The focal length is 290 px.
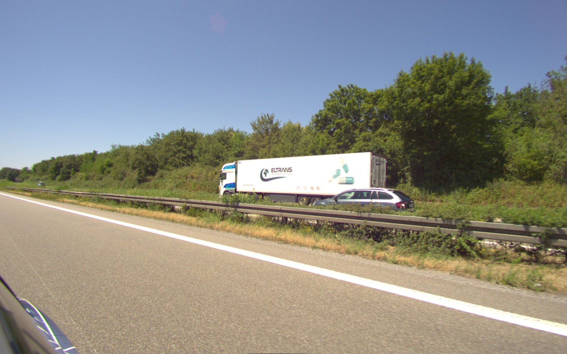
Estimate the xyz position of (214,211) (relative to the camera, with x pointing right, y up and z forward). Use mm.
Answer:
(-2510, -1366, 11482)

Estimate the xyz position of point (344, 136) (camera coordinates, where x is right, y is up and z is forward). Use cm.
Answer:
(885, 520, 3989)

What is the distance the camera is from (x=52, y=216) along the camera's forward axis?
41.6ft

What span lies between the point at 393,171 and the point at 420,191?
302 inches

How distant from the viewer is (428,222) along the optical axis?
6183 millimetres

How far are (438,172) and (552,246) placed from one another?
2437 centimetres

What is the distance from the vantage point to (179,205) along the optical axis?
1270 centimetres

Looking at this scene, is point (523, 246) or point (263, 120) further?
point (263, 120)

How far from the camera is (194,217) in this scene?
12.0 metres

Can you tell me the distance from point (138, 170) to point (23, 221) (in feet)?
197

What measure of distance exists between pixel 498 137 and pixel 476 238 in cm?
2466

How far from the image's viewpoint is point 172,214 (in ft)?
42.9

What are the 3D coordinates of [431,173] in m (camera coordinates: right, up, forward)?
(13.92, 0.21, 26.94)

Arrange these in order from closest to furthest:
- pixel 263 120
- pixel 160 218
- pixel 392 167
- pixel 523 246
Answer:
pixel 523 246 → pixel 160 218 → pixel 392 167 → pixel 263 120

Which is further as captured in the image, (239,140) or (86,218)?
(239,140)

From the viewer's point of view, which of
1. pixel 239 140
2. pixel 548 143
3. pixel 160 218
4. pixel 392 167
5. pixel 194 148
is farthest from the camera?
pixel 194 148

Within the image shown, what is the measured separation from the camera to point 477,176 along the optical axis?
2481cm

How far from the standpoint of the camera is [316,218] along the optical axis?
7978 mm

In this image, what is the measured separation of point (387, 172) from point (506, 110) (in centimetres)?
2284

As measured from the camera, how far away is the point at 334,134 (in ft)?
126

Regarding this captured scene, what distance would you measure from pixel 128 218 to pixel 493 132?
92.7 ft

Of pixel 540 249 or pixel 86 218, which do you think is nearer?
pixel 540 249

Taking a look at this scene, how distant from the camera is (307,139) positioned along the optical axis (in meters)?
39.0
